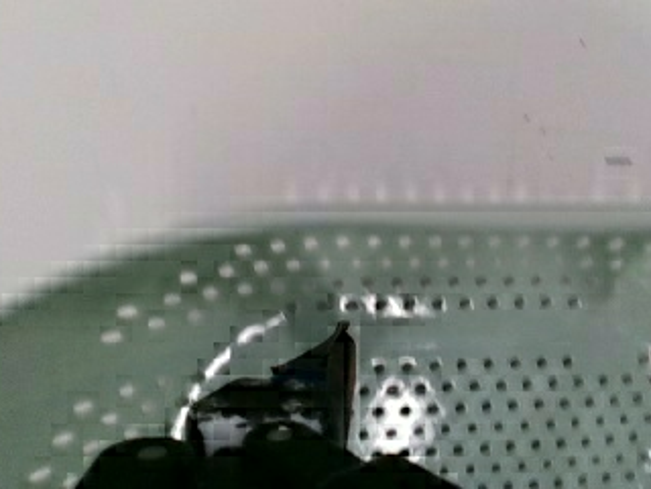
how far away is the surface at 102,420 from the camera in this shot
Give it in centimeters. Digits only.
20.0
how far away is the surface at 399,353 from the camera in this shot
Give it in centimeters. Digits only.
19.9
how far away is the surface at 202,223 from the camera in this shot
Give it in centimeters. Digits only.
20.2
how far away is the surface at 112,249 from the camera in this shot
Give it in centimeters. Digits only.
20.4
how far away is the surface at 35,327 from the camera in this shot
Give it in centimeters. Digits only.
20.3
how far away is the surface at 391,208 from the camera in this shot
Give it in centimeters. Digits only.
20.1
